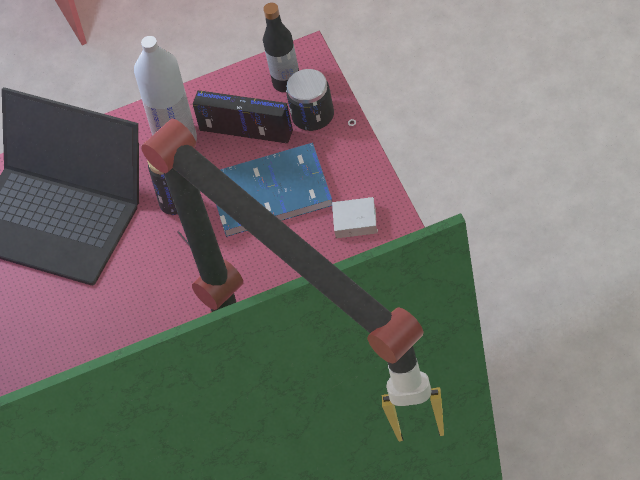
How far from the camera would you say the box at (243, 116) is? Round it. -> 5.5 m
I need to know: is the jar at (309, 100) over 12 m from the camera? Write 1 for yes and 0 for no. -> 0
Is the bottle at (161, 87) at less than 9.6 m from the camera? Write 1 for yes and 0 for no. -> 1
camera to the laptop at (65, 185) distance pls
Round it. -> 5.5 m
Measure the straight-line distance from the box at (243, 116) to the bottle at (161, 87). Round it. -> 0.2 m
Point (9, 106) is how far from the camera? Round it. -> 5.5 m
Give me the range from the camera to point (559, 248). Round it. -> 6.4 m
